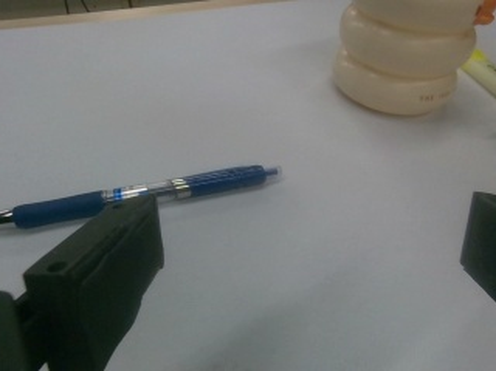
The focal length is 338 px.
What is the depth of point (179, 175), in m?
0.201
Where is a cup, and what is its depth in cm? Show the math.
Position in the image: (404, 59)
Edges: (337, 57), (467, 57)
Size in the image = 467 - 337 = 130 px
Real size ≈ 9.4 cm
Distance = focal length · real size / size in the image = 338 · 9.4 / 130 = 24.4 cm
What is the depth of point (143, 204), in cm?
8.5
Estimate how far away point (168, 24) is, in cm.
36.4
